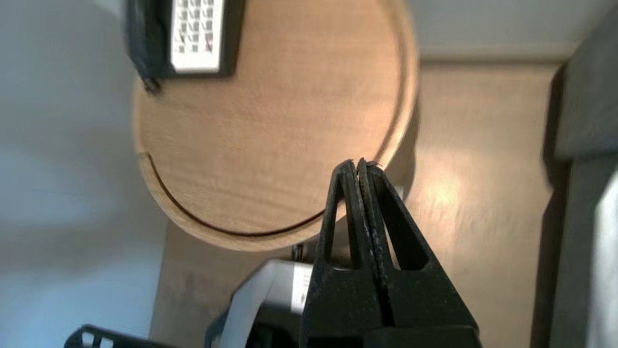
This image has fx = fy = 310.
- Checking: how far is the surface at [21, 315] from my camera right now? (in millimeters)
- It's about 773 millimeters away.
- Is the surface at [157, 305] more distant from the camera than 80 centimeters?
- Yes.
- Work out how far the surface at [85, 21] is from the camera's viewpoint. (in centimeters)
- Somewhere near 78.1 centimeters.
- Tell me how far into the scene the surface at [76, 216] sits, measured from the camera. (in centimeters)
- Estimated at 84.7 centimeters.
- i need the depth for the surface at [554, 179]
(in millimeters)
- It's roughly 737 millimeters from the lens.
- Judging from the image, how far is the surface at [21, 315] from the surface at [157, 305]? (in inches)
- 16.2 inches
